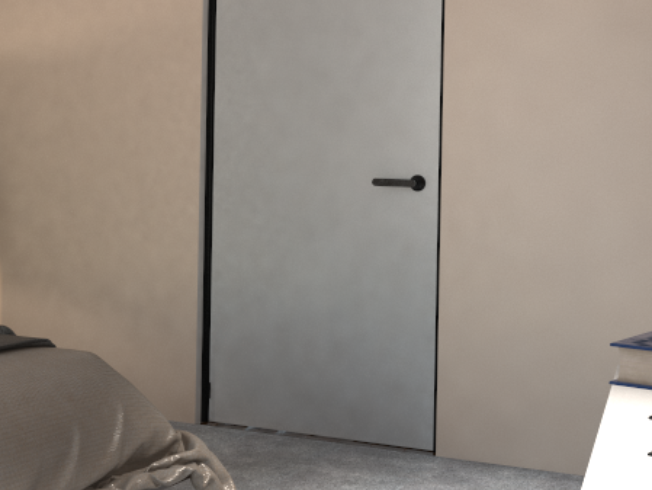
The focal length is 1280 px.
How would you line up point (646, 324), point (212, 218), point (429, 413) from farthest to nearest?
point (212, 218)
point (429, 413)
point (646, 324)

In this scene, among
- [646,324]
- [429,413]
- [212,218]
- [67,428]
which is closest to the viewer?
[67,428]

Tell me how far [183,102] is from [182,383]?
1.09 metres

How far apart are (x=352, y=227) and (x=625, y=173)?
105cm

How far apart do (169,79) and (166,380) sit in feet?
3.87

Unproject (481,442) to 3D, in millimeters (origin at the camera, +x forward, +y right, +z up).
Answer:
(4521, 543, -686)

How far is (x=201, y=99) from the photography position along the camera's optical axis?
4928 mm

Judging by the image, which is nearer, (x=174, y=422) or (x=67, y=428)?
(x=67, y=428)

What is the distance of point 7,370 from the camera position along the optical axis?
3003mm

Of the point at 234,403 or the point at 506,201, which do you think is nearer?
the point at 506,201

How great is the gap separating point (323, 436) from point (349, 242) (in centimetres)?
74

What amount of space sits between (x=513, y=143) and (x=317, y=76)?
824mm

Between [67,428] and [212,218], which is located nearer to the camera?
[67,428]

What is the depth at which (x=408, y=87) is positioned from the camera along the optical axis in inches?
181

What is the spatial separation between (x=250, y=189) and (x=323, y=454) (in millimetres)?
1043

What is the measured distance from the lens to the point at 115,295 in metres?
5.16

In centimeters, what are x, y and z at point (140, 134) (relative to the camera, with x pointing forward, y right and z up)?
(506, -74, 44)

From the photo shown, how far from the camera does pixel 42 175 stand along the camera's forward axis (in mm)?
5283

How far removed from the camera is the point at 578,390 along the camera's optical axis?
4355 millimetres

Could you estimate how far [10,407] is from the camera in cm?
285

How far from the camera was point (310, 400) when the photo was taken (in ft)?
16.0

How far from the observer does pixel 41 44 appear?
524 cm

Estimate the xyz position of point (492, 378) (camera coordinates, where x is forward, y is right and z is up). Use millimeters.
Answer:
(4486, 581, -462)
